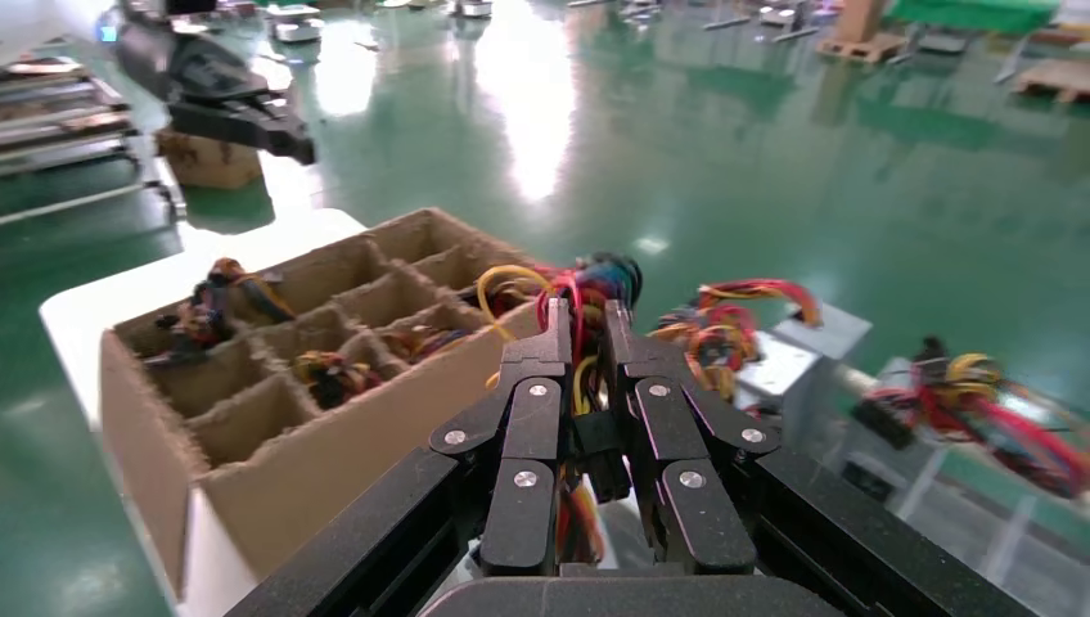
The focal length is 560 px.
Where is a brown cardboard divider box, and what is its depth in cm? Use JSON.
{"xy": [217, 424], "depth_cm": 49.2}
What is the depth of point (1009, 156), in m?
3.928
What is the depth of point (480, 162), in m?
3.509
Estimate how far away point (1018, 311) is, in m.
2.483
